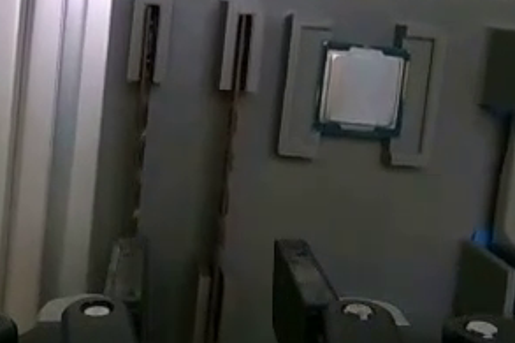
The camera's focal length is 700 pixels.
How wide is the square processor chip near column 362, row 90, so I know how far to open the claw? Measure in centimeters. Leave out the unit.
3.3
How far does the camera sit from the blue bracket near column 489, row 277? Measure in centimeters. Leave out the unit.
27.8
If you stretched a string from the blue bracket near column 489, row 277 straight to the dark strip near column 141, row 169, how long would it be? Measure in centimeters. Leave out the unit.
14.7
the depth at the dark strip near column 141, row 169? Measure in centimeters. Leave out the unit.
29.2
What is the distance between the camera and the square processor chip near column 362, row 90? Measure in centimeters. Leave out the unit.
28.2
